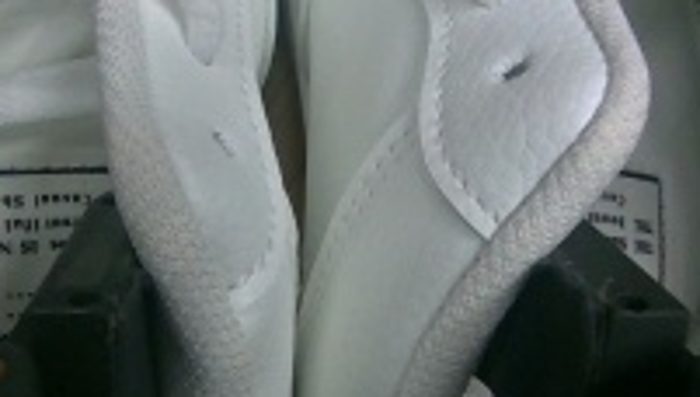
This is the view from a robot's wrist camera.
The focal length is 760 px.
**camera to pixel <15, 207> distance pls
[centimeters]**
Roughly 12.8 cm.

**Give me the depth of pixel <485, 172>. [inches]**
The camera is 3.5 in from pixel <485, 172>.

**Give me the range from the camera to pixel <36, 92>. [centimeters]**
It's 12.8 cm away.

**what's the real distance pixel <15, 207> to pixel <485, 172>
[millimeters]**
84 mm

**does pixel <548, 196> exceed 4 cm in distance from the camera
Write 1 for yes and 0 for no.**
1

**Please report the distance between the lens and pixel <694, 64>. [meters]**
Looks like 0.135 m.

